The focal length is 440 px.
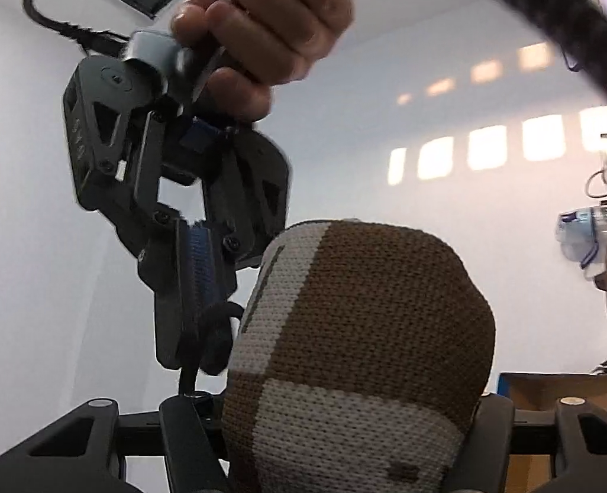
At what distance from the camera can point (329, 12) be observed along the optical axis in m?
0.220

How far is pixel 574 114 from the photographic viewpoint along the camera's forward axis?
2.789 ft

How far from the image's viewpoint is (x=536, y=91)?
94.4 centimetres

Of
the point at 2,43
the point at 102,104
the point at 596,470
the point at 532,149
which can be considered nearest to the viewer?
the point at 596,470

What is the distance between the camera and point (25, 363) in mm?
1275

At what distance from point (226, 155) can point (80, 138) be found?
8.1cm

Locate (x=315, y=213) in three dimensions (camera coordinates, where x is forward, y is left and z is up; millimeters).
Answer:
(1376, -38, 105)

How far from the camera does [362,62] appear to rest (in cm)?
149.4

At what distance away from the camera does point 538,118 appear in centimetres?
91.9

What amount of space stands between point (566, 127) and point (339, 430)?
103.3 cm

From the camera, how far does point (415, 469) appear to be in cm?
7.1

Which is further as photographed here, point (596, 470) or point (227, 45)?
point (227, 45)

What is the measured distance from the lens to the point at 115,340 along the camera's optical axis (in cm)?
151.3

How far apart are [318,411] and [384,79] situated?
57.12 inches

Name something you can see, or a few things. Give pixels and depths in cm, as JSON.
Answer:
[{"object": "rolled bag", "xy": [358, 350], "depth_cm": 7.9}]

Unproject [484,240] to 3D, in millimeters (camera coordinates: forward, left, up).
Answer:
(928, -406, 15)

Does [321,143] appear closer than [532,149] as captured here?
No

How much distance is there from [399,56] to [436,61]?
0.554 ft
